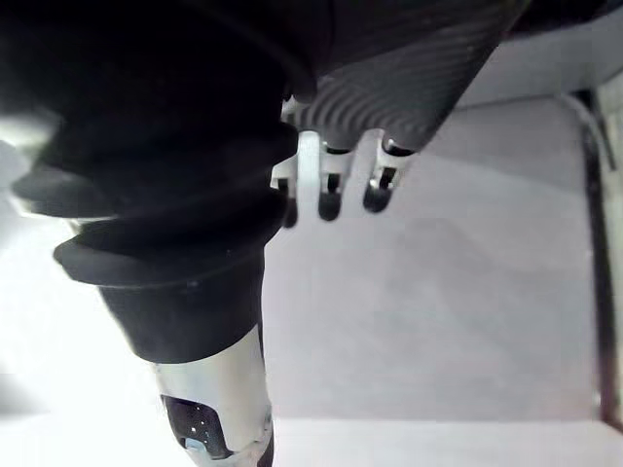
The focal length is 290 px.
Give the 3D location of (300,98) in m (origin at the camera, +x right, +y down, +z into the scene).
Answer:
(-0.001, -0.046, 0.091)

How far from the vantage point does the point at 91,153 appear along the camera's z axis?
0.08 meters

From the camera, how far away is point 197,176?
9.5cm

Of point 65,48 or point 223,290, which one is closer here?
point 65,48

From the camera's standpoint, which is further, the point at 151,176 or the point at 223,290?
the point at 223,290

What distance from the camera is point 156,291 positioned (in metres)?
0.13

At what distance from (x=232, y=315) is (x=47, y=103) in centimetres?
11.3

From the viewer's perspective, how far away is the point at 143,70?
0.08 m

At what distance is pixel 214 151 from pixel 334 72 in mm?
59

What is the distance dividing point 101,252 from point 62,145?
32 mm

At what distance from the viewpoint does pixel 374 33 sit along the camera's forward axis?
10.6 centimetres

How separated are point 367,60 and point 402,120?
3.2cm

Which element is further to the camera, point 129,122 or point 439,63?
point 439,63

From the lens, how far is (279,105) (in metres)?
0.10

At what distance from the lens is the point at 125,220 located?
0.10 m

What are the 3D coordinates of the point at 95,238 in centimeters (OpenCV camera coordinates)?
(-6.5, -0.2, 9.1)

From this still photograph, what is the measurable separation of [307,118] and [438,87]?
0.203ft

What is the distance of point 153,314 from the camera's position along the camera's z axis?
0.474ft

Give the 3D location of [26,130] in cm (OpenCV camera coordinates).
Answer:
(-7.5, -3.1, 7.8)

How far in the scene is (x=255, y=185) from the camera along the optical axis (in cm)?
9.8
